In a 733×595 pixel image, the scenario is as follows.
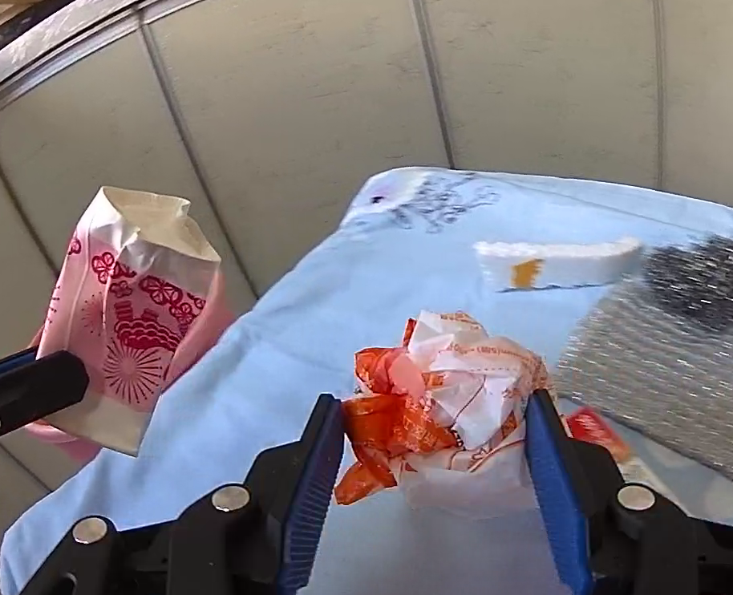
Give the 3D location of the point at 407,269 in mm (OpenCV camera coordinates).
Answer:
(28, -19, 338)

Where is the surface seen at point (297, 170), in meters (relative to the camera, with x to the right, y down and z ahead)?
(-0.114, -0.202, 0.772)

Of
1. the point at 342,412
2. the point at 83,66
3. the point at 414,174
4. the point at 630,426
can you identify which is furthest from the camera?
the point at 83,66

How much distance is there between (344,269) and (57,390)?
236 millimetres

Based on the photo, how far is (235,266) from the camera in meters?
0.875

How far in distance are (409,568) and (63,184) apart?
84.9 cm

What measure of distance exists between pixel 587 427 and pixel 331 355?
0.520 ft

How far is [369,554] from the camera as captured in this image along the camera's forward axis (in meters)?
0.195

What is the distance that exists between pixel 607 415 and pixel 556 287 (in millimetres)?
98

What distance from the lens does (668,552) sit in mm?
59

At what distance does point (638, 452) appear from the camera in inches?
7.48

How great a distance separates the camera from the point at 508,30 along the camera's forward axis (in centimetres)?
64.2

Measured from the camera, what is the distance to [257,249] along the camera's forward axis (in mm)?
857

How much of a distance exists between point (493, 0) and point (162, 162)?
575 mm

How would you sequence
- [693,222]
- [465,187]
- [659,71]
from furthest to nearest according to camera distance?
1. [659,71]
2. [465,187]
3. [693,222]

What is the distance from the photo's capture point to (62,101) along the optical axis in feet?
2.149

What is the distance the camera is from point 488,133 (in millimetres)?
747

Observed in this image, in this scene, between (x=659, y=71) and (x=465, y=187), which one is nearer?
(x=465, y=187)

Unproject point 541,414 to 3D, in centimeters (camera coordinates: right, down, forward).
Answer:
(3.9, 2.7, 10.6)

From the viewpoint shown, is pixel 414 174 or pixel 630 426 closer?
pixel 630 426

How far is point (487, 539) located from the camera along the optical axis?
0.607ft

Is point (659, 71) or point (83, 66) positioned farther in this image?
point (659, 71)

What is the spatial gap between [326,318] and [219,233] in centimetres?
57.2
